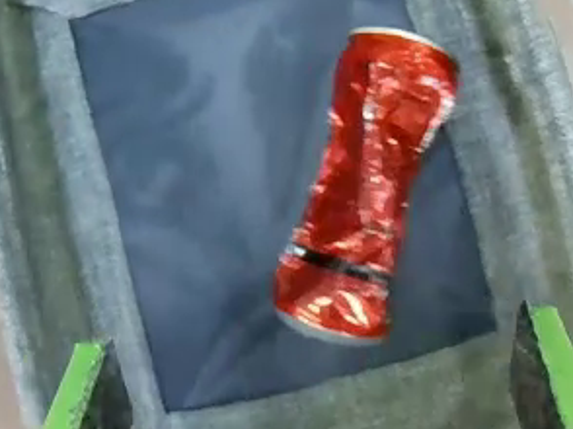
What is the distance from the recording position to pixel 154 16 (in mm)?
332

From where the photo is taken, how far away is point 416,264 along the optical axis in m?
0.322

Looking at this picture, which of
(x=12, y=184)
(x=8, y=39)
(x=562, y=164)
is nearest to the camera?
(x=562, y=164)

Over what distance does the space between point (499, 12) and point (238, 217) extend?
0.149 meters

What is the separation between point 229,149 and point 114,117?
5.9 cm

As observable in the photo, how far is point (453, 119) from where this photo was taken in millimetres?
321

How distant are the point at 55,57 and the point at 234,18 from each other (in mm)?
91

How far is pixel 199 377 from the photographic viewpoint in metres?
0.326

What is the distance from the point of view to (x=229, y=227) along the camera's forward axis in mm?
329

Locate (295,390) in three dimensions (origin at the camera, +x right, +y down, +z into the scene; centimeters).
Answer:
(0.5, 8.2, 32.3)

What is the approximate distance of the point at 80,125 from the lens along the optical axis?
33.1 cm

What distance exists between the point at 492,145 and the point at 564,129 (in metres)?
0.073

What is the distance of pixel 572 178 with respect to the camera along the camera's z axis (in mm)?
248

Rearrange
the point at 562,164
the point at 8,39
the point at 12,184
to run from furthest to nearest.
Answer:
the point at 8,39
the point at 12,184
the point at 562,164

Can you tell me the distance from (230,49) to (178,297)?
0.120 metres

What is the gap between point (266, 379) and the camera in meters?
0.325

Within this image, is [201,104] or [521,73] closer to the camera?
[521,73]

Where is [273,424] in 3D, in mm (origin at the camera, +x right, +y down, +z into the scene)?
(-4, 97, 319)

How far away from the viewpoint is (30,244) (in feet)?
0.931

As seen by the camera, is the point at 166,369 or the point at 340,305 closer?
the point at 340,305

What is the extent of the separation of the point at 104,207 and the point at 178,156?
0.043 meters

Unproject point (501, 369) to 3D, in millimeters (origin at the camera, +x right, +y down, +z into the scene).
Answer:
(100, 71, 311)

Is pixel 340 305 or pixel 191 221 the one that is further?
pixel 191 221
